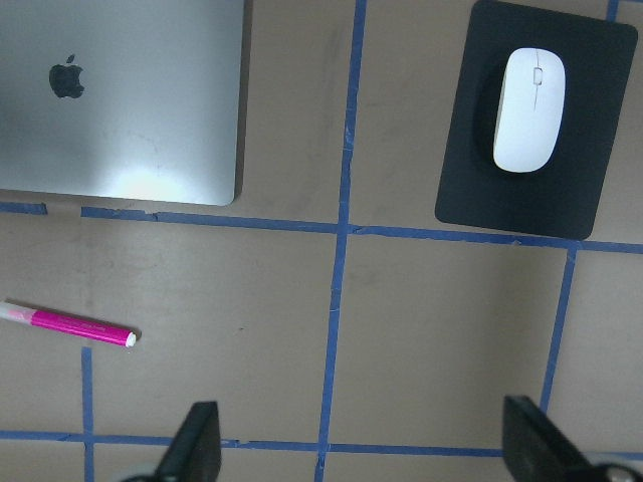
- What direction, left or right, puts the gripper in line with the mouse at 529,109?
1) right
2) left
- 1
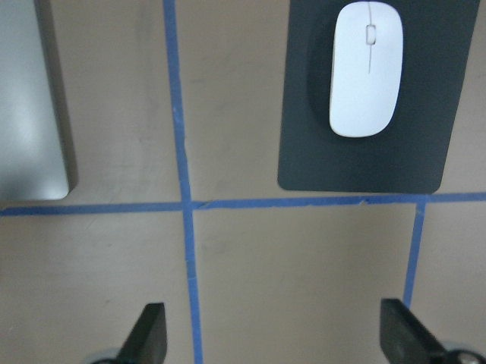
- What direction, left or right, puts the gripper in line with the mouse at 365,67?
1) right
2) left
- 1
